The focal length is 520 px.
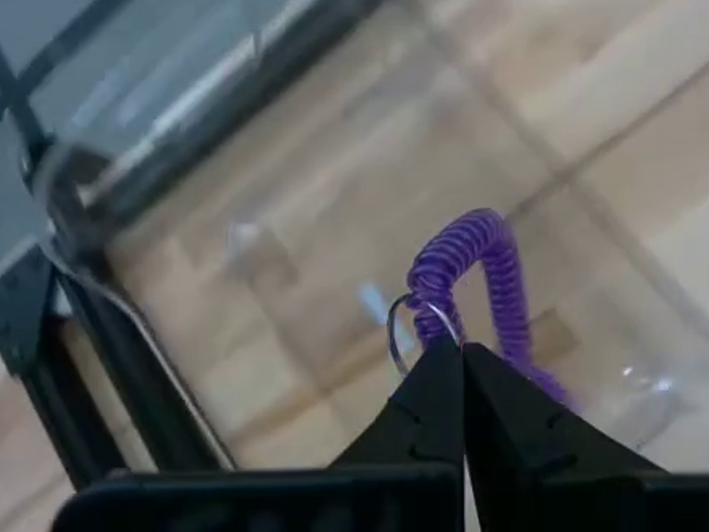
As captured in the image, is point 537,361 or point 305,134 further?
point 305,134

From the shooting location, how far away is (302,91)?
30.5cm

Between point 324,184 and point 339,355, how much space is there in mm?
95

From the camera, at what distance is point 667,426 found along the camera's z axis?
0.23 meters

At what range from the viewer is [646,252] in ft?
0.77

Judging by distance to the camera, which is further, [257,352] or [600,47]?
[257,352]

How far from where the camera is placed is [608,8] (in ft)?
0.82

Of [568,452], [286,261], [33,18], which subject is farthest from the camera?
[33,18]

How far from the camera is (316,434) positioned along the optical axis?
28.5cm

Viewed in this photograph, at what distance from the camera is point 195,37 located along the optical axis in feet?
1.09

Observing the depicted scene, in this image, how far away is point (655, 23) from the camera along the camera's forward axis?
0.793 feet

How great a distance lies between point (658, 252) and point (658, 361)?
0.05 meters

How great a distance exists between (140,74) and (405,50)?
17.3 cm

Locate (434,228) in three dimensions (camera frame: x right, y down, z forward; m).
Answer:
(0.042, -0.020, 0.272)

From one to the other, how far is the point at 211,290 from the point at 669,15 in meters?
0.28

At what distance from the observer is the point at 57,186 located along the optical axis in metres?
0.33

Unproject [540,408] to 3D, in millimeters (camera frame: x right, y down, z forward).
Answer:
(27, 20, 72)
